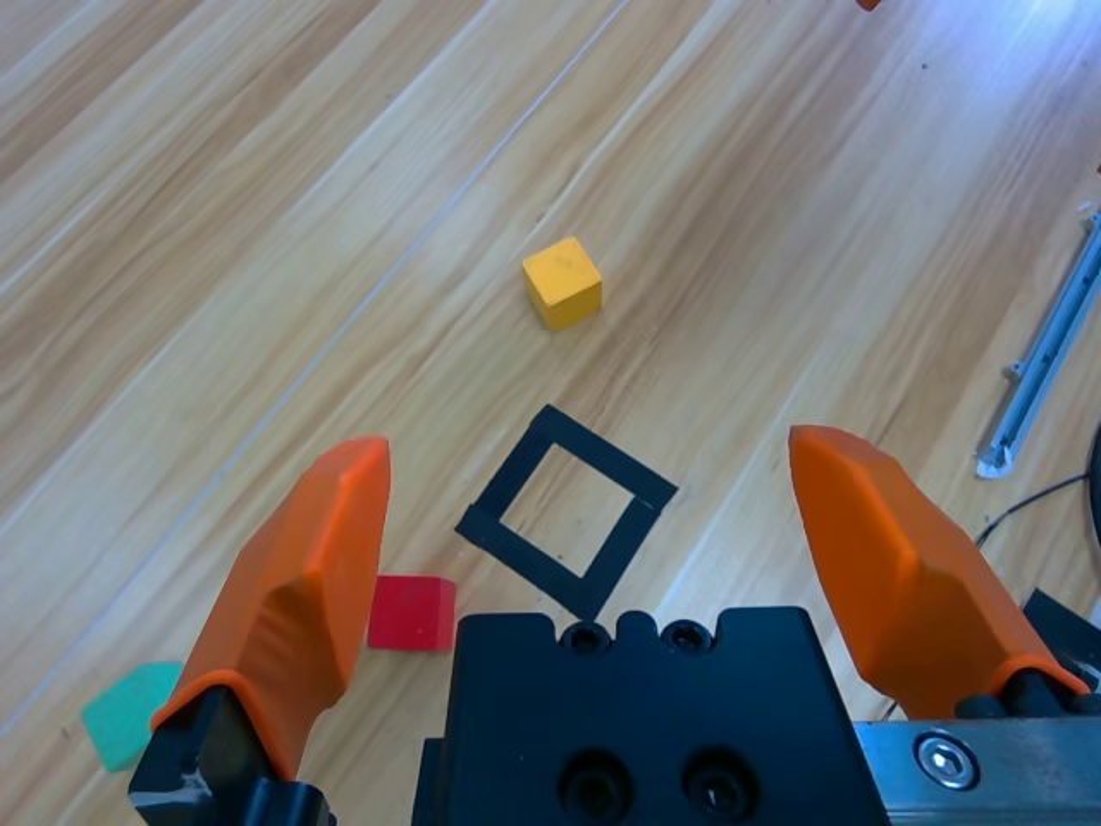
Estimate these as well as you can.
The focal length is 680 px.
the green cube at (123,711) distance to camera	0.365 metres.
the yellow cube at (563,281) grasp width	0.047 metres.
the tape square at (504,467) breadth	0.101 metres.
